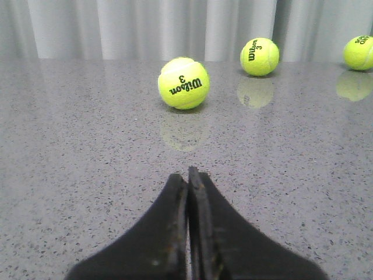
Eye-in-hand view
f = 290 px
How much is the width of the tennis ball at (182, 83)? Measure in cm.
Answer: 6.6 centimeters
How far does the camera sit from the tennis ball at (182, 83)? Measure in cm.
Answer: 35.2 centimeters
